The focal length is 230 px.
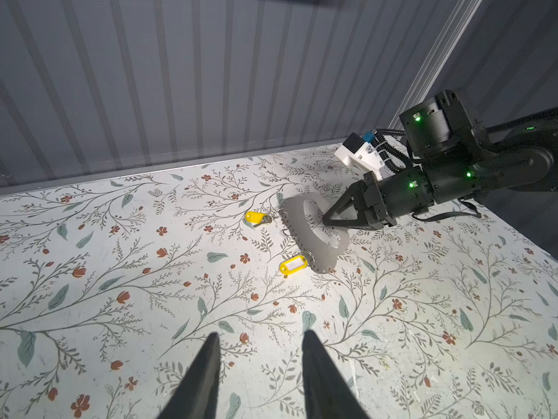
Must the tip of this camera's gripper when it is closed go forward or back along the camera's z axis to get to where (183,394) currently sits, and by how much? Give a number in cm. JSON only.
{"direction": "back", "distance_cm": 3.2}

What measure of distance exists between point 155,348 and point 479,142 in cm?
43.1

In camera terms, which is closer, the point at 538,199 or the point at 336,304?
the point at 336,304

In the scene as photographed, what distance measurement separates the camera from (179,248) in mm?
358

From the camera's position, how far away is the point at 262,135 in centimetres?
59.2

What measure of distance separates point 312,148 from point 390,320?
41.8 centimetres

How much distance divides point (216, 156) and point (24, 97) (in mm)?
335

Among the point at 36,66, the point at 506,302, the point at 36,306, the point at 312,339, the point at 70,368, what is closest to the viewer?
the point at 312,339

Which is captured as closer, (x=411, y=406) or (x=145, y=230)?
(x=411, y=406)

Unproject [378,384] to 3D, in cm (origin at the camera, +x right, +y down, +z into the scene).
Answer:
(12.1, 20.1, 29.8)

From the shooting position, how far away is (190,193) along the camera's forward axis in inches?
17.27

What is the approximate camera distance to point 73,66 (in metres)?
0.33

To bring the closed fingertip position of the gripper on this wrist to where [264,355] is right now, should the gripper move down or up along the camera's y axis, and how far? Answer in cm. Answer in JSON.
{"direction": "down", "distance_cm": 11.7}

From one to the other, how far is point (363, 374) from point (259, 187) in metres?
0.33

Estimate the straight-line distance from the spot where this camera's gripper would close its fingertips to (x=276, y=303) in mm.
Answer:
253

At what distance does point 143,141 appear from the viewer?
0.46m

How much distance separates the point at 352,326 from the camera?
339 millimetres

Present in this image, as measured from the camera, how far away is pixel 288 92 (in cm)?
54.5

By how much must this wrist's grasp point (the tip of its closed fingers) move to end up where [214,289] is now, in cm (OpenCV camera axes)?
(-8.4, 5.5, 23.4)

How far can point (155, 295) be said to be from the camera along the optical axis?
30.4 cm

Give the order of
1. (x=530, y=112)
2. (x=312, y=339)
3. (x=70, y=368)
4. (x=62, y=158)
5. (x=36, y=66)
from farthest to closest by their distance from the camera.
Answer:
(x=530, y=112), (x=62, y=158), (x=36, y=66), (x=70, y=368), (x=312, y=339)

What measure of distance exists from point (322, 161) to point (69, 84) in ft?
1.69

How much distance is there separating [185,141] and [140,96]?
0.385 ft

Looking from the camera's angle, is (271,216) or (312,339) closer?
(312,339)

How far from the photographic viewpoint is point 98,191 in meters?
0.40

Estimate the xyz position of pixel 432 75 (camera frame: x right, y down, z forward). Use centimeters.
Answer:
(43.1, -35.4, 70.4)

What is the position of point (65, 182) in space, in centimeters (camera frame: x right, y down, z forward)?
(-39.8, -4.7, 40.5)
